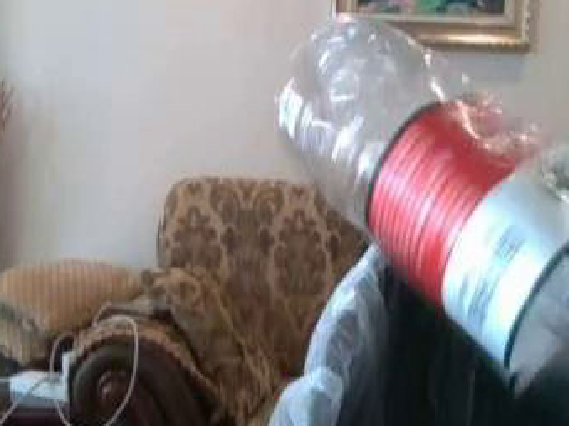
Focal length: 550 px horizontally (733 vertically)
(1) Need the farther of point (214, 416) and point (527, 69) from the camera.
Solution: point (527, 69)
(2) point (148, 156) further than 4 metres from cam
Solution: nope
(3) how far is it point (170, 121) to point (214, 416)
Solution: 1.10 metres
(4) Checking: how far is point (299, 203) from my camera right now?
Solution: 1.95 metres
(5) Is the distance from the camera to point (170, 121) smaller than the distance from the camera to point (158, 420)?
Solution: nope
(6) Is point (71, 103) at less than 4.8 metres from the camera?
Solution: yep
